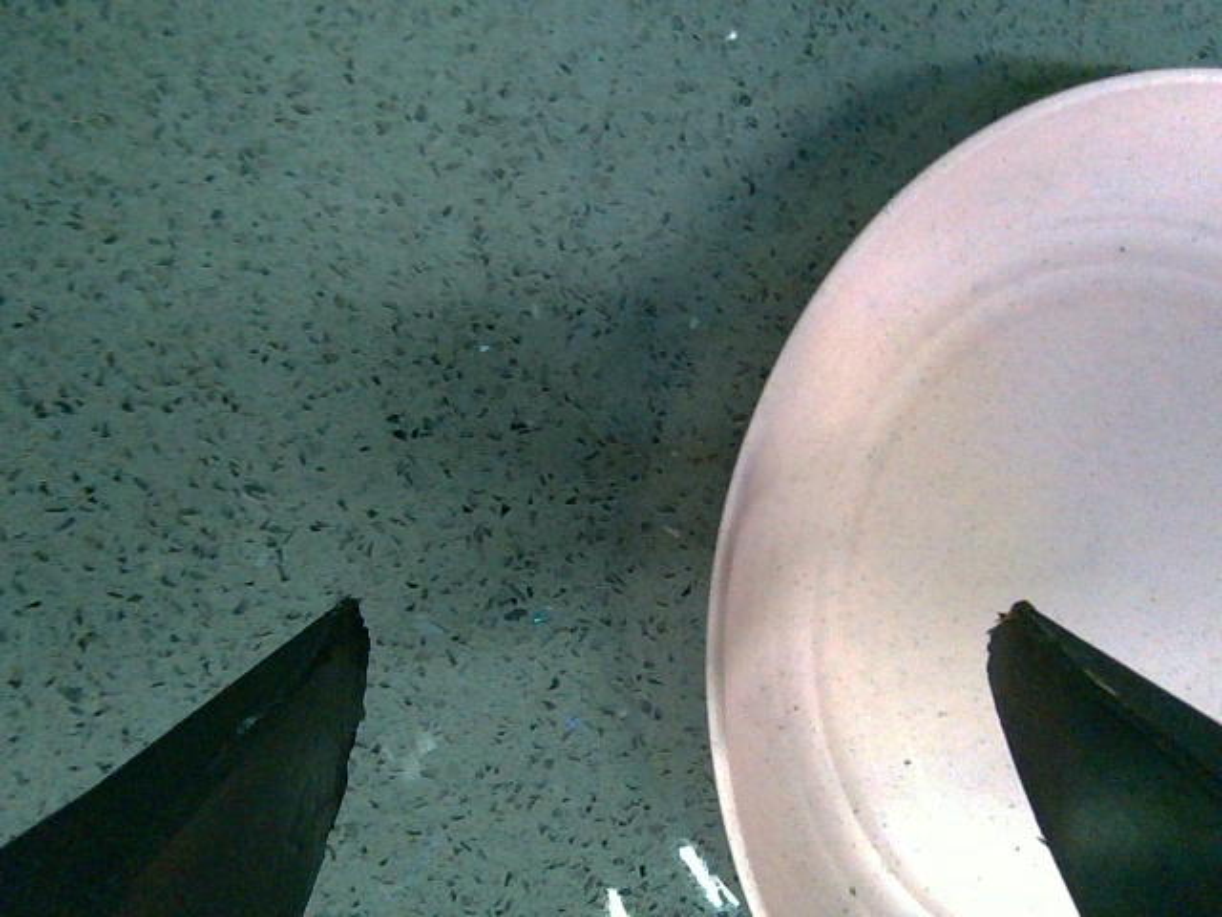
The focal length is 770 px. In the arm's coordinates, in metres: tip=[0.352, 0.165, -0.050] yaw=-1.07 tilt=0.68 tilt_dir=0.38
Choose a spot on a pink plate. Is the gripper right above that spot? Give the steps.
Pink plate: at (986, 430)
Where the gripper would land: (625, 615)
Offset right in the picture ~ 0.078 m
Offset up in the picture ~ 0.040 m
Picture right, in the arm's axes = (cos(yaw), sin(yaw)) = (cos(-1.07), sin(-1.07)) = (0.480, -0.877)
Picture up, in the arm's axes = (-sin(yaw), cos(yaw)) = (0.877, 0.480)
Move = offset right * picture right + offset up * picture up = 0.078 * (0.480, -0.877) + 0.040 * (0.877, 0.480) = (0.073, -0.049) m
Goal = tip + move = (0.352, 0.165) + (0.073, -0.049) = (0.425, 0.116) m
Length of the move = sqrt(0.073**2 + (-0.049)**2) = 0.088 m
Lined up (within 0.02 m)? 0.088 >= 0.02, so no
